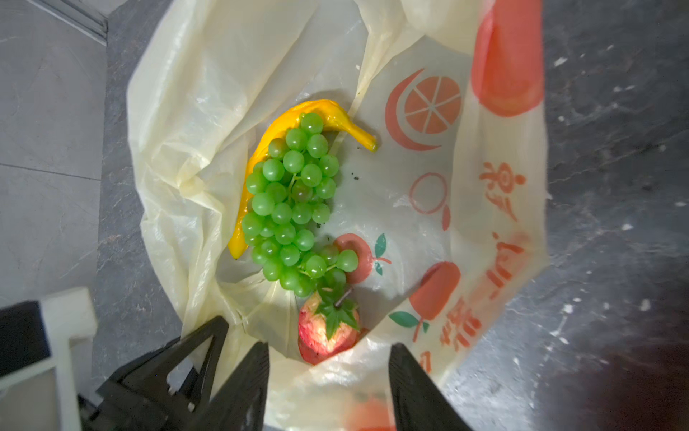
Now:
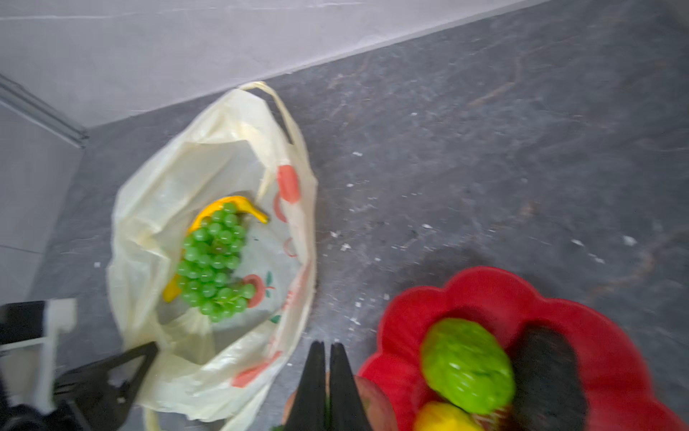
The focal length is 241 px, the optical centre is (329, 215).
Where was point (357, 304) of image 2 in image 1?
[567, 308]
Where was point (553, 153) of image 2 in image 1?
out of view
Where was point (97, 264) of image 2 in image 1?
hidden
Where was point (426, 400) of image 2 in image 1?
out of view
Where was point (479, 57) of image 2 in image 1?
out of view
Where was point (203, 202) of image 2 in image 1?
[269, 111]
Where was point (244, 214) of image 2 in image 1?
[336, 134]
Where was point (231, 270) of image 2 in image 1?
[319, 225]
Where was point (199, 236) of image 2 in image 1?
[270, 173]
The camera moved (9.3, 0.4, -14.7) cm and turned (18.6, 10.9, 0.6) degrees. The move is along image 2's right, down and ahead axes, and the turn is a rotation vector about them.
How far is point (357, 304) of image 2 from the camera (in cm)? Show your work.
Match in image 1: (567, 308)
Lens distortion: small
Without the rotation = (567, 308) rotated by (-18.6, -10.9, -0.6) degrees = (523, 386)
Parallax in x = 523 - 357 = 166 px
Pixels from centre = 523 - 329 = 194 px
Depth = (focal length * move right - pixels from centre * move ahead) / parallax = (241 * 9.3 - 194 * (-14.7)) / 166 = (2241.3 - (-2851.8)) / 166 = 5093.1 / 166 = 30.7 cm
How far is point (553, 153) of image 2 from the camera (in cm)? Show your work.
Match in image 1: out of view, so can't triangulate
Estimated depth: about 31.7 cm
